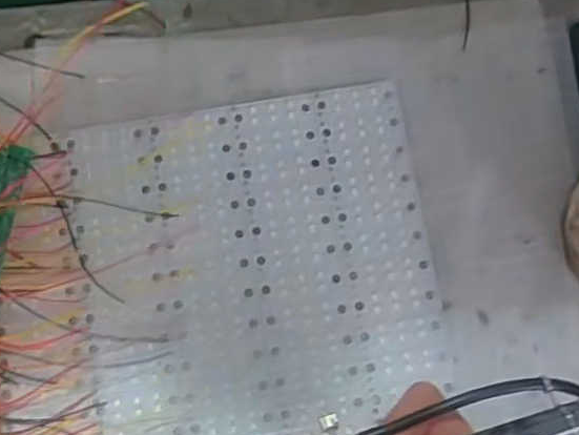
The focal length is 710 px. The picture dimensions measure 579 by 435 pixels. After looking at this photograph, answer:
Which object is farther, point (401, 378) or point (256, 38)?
point (256, 38)

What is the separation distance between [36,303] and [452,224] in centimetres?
22.0

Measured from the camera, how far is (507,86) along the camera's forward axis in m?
0.397

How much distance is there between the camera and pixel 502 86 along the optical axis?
397mm

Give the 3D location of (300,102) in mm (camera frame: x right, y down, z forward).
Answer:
(5, -62, 393)

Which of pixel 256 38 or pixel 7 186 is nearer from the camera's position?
pixel 7 186

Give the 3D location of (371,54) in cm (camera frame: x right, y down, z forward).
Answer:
(4.5, -9.0, 40.1)

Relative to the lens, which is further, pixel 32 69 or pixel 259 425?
pixel 32 69

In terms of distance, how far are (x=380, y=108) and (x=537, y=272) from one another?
0.121 meters

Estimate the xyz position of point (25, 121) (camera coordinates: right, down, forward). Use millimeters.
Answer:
(-144, -52, 384)

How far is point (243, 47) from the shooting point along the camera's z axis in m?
0.401

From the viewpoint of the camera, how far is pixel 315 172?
38.4 cm

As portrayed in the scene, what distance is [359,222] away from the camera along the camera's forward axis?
378 millimetres

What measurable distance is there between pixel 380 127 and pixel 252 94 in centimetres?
7.3

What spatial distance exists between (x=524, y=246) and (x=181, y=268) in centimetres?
18.2

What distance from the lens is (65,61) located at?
1.281ft

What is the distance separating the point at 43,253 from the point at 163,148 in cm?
8.5

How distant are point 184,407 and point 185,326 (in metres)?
0.041

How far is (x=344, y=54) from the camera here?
0.400 m

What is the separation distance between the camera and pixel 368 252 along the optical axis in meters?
0.373

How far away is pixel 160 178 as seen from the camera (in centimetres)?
38.1
